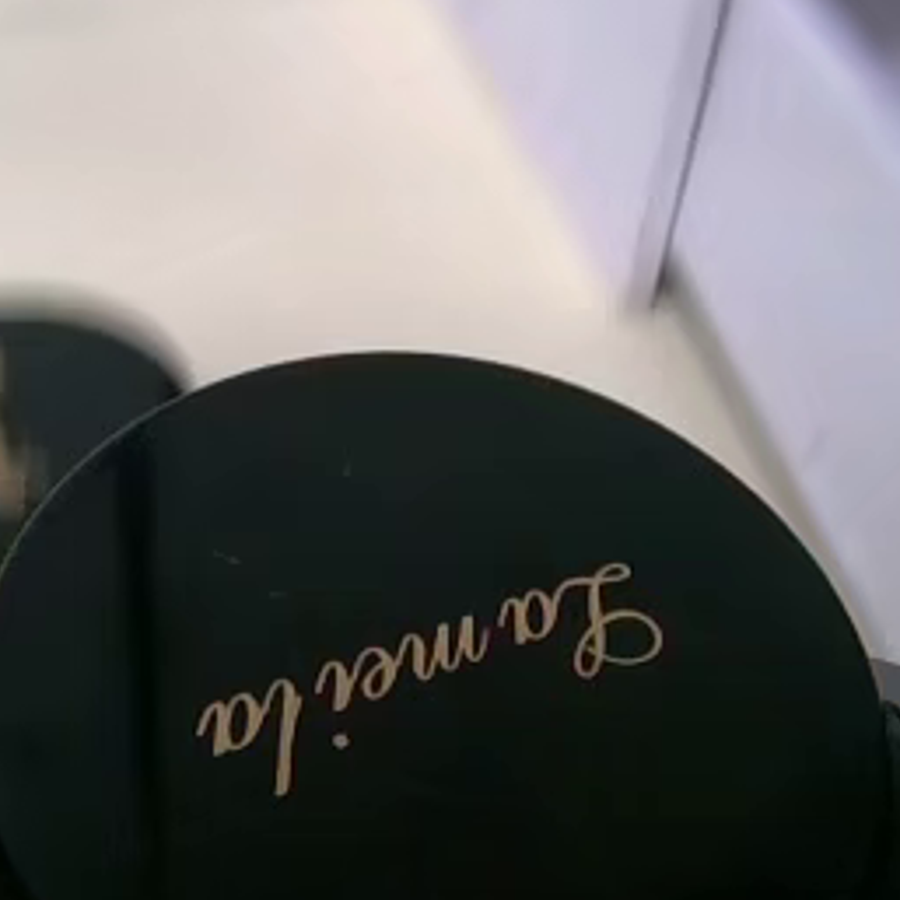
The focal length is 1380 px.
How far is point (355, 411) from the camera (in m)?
0.090
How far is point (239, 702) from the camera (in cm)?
7.8
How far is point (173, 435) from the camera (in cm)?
8.9
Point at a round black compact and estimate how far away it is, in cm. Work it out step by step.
Location: (428, 730)
Edge pixels: (20, 890), (862, 650)
Size in pixels = √((862 − 20)² + (890 − 650)²) = 876 px
Physical size ≈ 5.0 cm
Distance from the camera = focal length × physical size ÷ size in pixels = 1380 × 5.0 ÷ 876 = 7.9 cm
